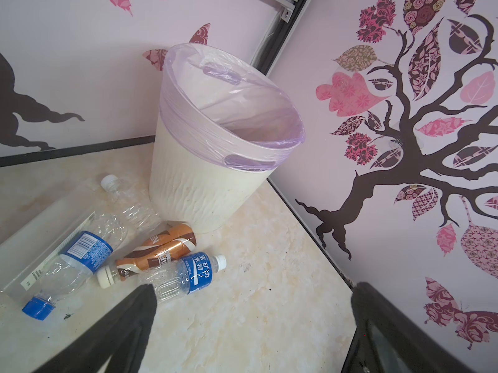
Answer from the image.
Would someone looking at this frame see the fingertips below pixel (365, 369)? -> no
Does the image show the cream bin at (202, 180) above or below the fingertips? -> above
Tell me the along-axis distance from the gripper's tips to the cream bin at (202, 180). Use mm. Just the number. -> 247
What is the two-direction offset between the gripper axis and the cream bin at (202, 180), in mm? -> left: 79, then down: 72
